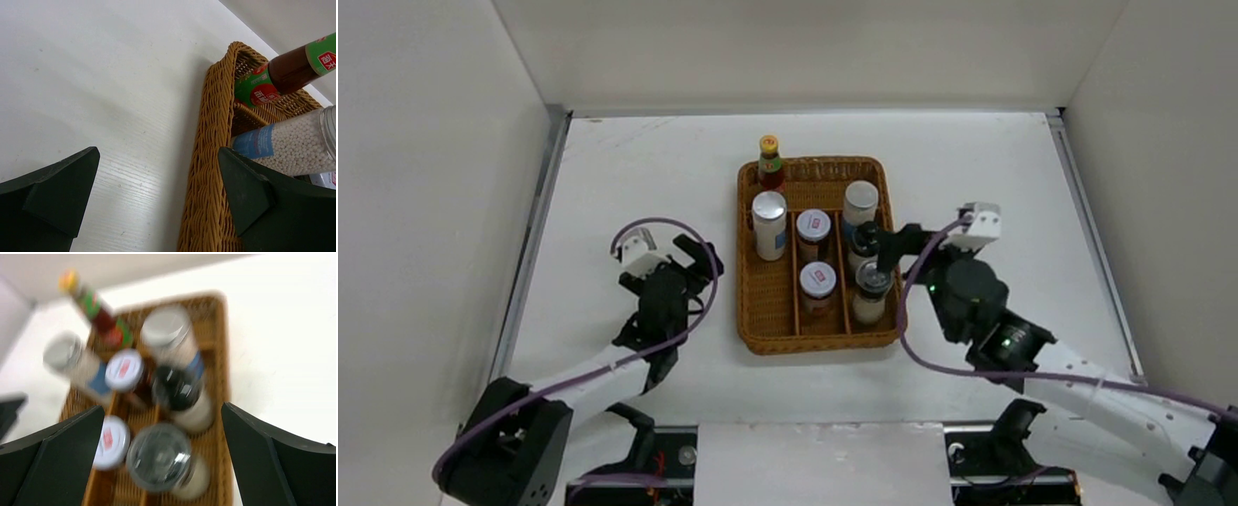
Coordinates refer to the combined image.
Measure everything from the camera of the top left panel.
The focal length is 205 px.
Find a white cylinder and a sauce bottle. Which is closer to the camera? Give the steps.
White cylinder: pixel (299, 142), depth ≈ 18.6 cm
Sauce bottle: pixel (294, 68), depth ≈ 24.2 cm
Comparison: 18.6 < 24.2
Closer: white cylinder
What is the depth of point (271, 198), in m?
0.075
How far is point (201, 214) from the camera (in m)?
0.208
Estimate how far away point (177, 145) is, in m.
0.266
